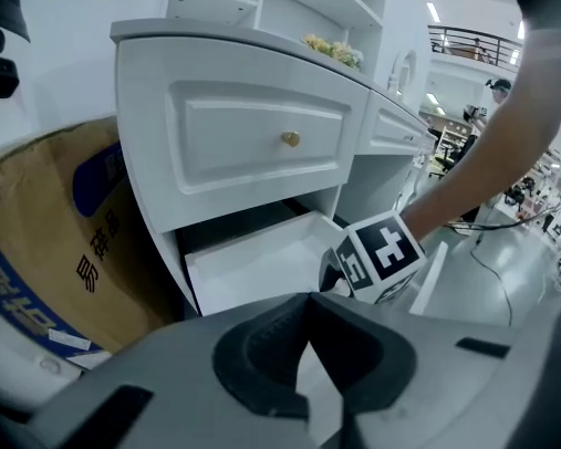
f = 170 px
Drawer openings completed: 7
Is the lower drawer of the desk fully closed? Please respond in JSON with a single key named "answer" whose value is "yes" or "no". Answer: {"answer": "no"}
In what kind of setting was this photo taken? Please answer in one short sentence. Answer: The photo was taken indoors, in a large, brightly lit room with furniture and equipment.
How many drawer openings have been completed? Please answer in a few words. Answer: 7 drawer openings
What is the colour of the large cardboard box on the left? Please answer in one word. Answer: Brown
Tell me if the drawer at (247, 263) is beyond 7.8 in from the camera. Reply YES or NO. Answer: YES.
